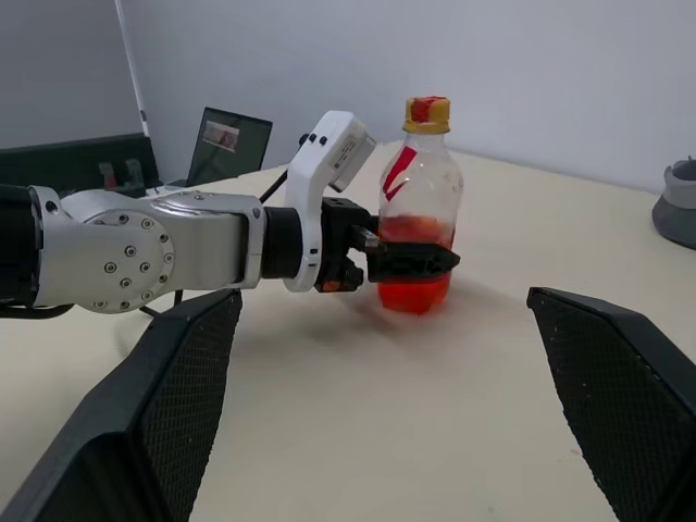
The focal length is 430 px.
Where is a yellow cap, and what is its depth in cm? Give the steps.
Location: (426, 113)
Endpoints: (406, 115), (448, 115)
Apparent size = 448 - 406 = 42 px
True size ~ 2.8 cm
Distance from the camera = focal length * true size / apparent size = 430 * 2.8 / 42 = 28.7 cm
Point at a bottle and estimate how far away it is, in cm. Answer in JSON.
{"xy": [421, 184], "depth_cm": 29.2}
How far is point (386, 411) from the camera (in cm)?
26.0
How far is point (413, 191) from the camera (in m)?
0.293
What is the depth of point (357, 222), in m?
0.304
